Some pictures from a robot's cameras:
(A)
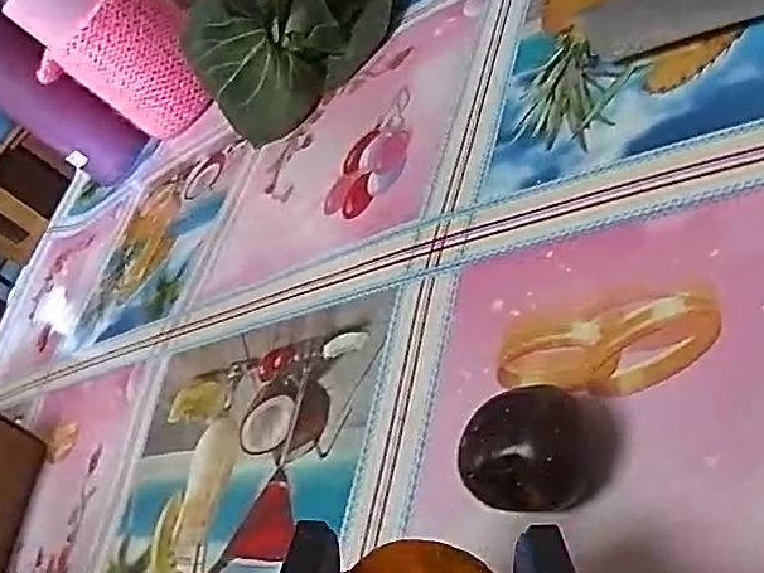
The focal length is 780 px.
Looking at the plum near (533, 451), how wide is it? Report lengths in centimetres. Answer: 3.2 cm
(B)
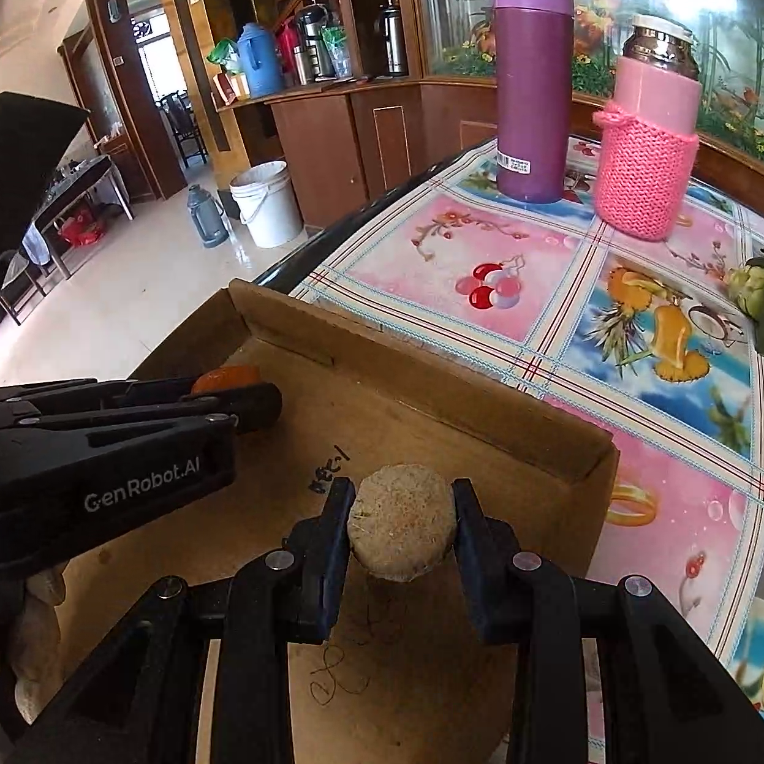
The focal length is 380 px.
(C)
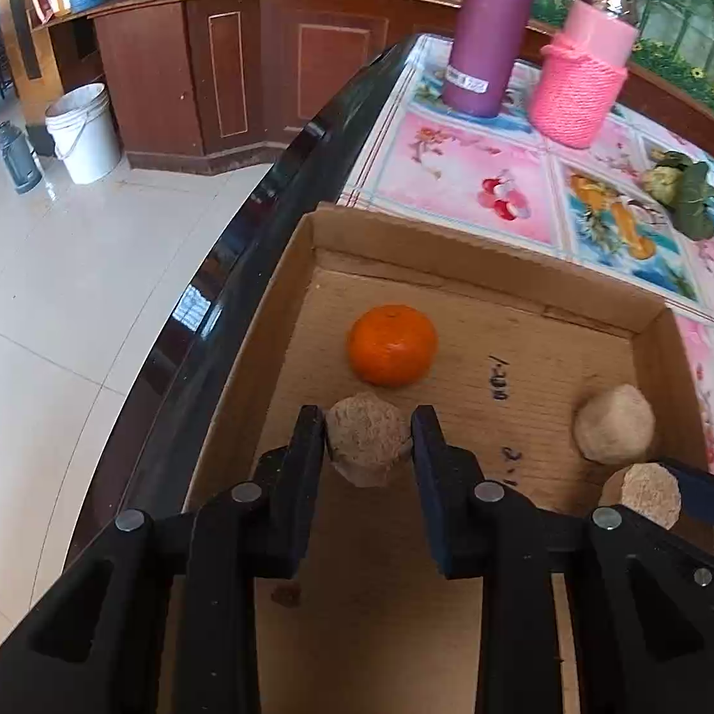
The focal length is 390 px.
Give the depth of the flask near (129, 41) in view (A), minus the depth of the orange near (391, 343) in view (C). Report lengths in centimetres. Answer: 27.2 cm
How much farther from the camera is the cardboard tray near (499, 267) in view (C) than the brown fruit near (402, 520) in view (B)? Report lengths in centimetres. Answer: 9.1 cm
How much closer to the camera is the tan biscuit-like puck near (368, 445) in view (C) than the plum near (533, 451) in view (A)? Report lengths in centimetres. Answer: 2.8 cm
